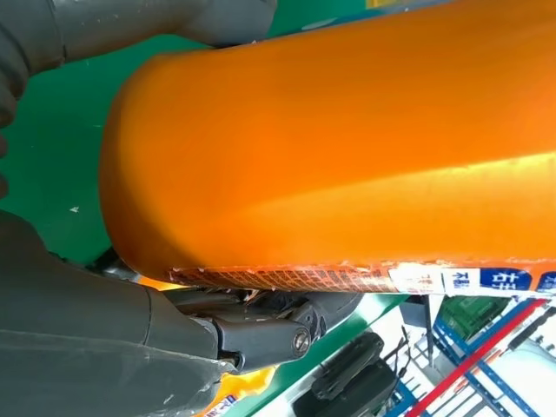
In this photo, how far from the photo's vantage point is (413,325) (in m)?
0.960

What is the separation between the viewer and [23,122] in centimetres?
19.5

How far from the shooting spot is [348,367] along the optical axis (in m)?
0.747

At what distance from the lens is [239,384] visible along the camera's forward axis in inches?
16.96

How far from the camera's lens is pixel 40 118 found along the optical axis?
0.198m

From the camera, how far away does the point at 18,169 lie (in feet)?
0.681

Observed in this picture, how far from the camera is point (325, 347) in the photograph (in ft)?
2.318

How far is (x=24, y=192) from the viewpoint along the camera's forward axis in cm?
21.7

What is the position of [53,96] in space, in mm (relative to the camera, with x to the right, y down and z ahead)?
(-121, -60, 196)

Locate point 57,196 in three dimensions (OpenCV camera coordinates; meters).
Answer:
(-0.139, -0.007, 0.230)

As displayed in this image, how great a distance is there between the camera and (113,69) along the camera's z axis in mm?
205
